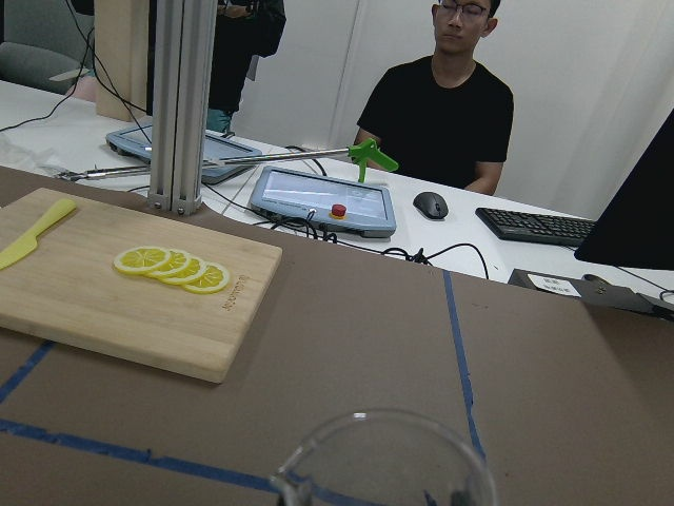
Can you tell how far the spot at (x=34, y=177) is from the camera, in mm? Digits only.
693

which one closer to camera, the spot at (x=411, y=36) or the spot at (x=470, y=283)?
spot at (x=470, y=283)

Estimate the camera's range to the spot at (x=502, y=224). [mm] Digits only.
1165

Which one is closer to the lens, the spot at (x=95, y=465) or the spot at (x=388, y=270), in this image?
spot at (x=95, y=465)

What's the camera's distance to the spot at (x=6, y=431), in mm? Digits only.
355

